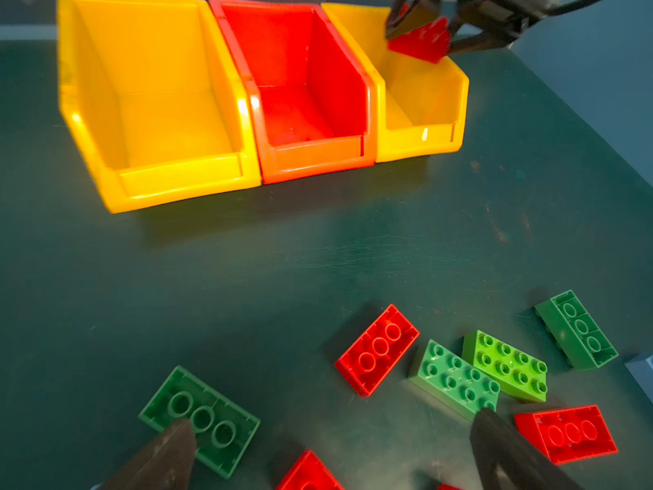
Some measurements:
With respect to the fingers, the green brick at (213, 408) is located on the left.
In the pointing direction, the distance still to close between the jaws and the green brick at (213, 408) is 5.6 centimeters.
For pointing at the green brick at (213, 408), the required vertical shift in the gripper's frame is down.
